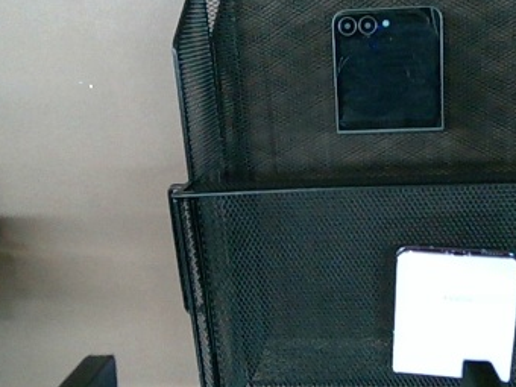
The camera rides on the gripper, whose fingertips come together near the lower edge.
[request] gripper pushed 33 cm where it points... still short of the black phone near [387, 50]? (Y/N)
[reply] N
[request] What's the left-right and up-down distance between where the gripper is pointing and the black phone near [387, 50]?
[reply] You'd go 5 cm to the right and 10 cm up.
